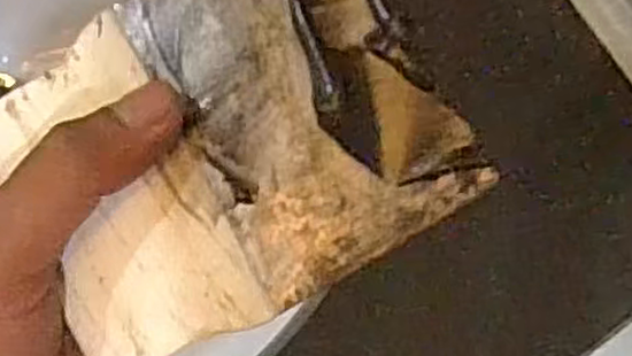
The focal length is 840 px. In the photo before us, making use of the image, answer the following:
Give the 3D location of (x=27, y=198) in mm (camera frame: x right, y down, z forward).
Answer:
(-66, 5, 186)

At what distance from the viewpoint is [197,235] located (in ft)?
0.664

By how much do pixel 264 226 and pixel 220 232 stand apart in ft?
0.036

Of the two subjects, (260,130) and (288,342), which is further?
(288,342)

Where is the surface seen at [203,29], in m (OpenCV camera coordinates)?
(-0.028, -0.037, 0.208)

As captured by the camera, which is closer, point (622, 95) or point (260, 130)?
point (260, 130)

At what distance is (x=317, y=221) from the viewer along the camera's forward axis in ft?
0.655

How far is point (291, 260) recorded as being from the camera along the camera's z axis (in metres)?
0.199

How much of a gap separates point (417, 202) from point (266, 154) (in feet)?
0.124

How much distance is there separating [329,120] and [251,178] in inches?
0.93

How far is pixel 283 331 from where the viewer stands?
554mm

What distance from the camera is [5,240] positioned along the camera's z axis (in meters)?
0.182

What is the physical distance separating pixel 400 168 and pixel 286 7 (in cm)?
4.8

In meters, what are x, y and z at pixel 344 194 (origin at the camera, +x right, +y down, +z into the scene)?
(0.006, 0.004, 0.200)

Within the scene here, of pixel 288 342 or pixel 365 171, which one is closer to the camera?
pixel 365 171

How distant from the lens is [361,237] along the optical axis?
0.198 metres

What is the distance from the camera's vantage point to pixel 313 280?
199 millimetres

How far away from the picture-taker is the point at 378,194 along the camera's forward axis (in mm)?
199

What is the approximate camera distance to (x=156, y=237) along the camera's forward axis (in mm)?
204

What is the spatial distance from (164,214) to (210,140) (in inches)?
0.84
